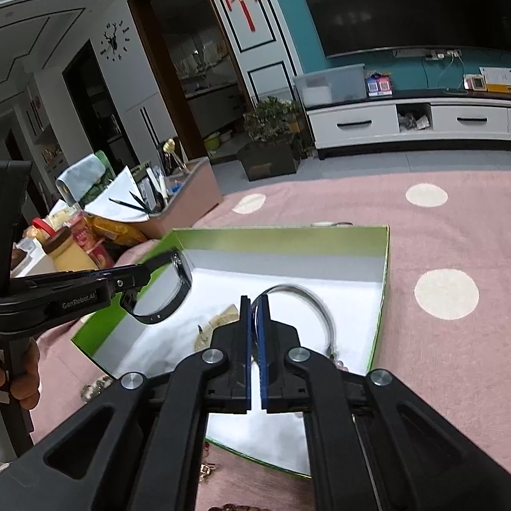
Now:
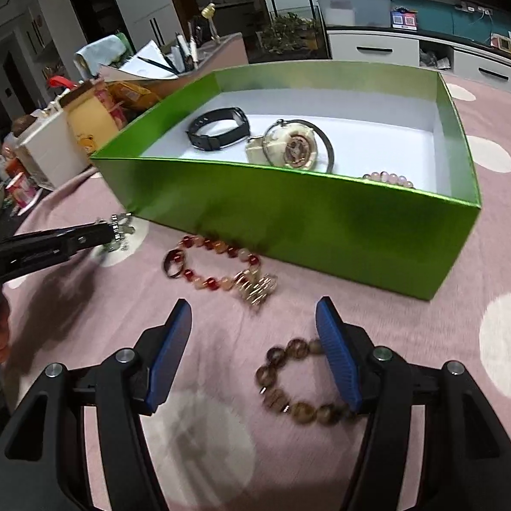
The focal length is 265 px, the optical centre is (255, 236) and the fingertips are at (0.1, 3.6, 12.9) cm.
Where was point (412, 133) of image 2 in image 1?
[365, 289]
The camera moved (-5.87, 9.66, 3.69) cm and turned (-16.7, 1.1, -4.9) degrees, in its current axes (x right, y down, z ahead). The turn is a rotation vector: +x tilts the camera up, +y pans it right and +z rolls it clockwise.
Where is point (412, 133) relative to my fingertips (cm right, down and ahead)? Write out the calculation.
Same point in image 1: (365, 289)
Lens distortion: too large to triangulate
Depth ≈ 22.7 cm
Right of the camera ≈ 16.4 cm
Down from the camera ≈ -10.7 cm
From the fingertips = (right, down, depth) - fingertips = (16.4, -10.7, 22.7) - (0.1, 3.6, 12.9) = (16.3, -14.3, 9.8) cm
Between the fingers? no
